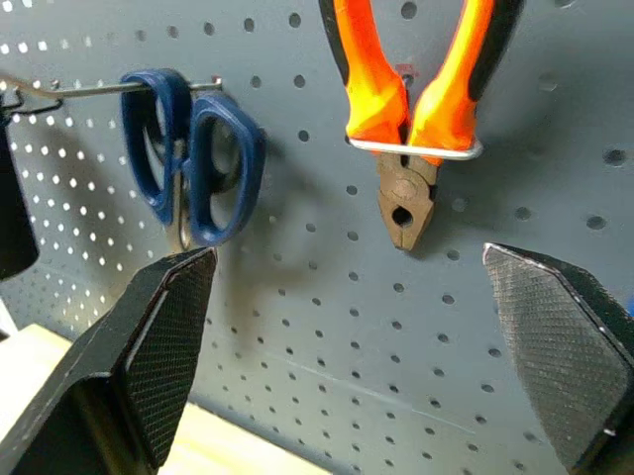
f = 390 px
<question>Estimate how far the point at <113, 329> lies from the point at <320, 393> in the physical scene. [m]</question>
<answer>~0.238 m</answer>
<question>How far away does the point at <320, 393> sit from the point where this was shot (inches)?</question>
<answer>11.0 in.</answer>
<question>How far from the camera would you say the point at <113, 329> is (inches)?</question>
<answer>Its depth is about 2.5 in.</answer>
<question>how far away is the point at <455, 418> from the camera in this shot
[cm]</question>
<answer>22.7 cm from the camera.</answer>
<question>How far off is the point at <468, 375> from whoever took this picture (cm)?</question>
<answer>Estimated at 20.8 cm.</answer>
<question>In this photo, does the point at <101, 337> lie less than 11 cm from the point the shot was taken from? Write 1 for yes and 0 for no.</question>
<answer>1</answer>
